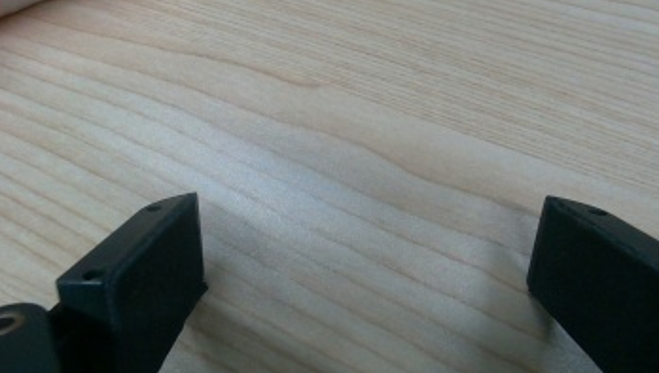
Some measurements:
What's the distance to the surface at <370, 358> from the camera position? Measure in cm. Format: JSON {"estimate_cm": 9.1}
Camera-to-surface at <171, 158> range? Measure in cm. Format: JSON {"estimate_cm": 11.7}
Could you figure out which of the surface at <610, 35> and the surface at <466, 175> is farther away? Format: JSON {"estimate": "surface at <610, 35>"}
